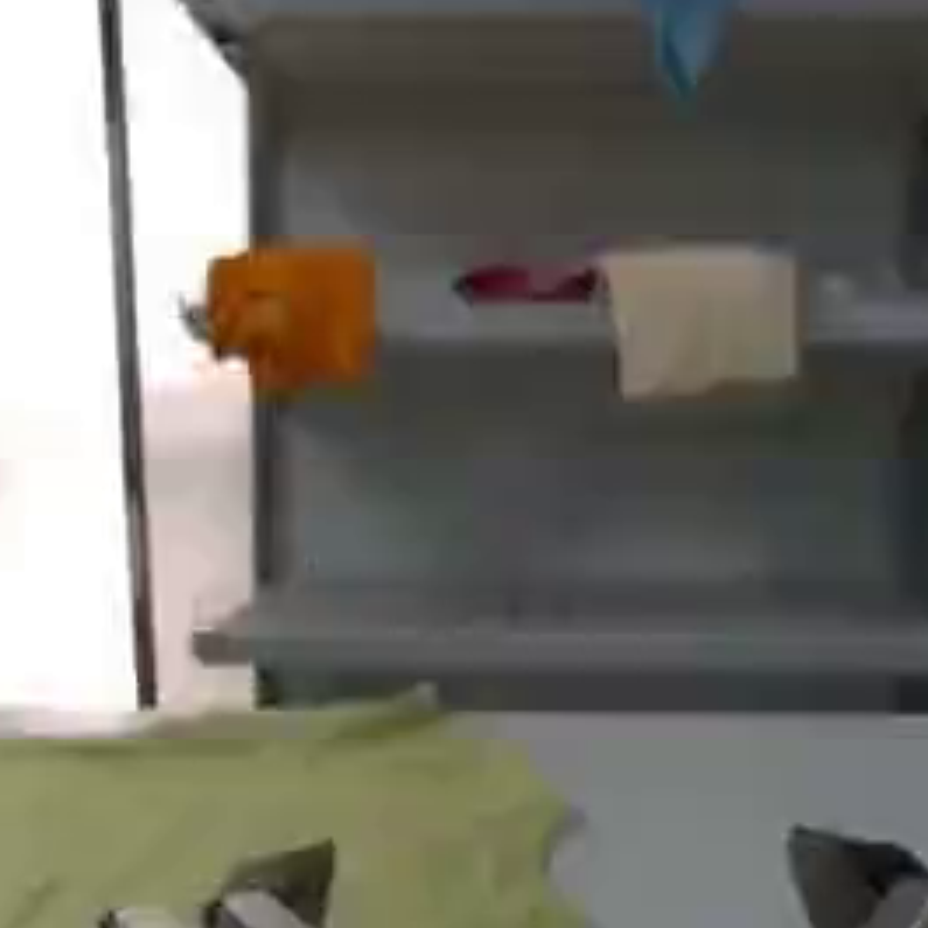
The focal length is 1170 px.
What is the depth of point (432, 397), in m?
1.615
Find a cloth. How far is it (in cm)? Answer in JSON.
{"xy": [705, 302], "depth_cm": 122.9}
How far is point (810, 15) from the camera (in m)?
1.218
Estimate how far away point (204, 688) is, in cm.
181.1
